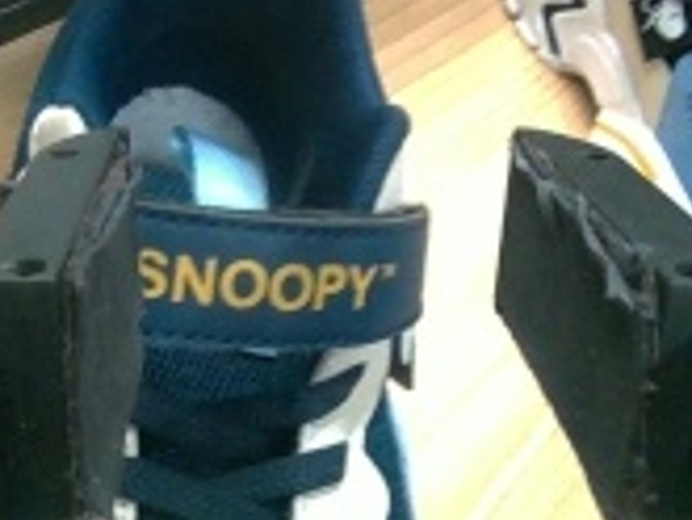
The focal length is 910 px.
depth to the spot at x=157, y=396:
139 mm
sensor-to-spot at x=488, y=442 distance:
241 mm
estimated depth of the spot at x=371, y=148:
160 mm
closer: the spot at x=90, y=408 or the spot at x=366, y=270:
the spot at x=90, y=408
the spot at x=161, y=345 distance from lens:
138 mm
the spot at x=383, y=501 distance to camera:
161 mm
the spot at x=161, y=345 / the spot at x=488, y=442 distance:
126 mm
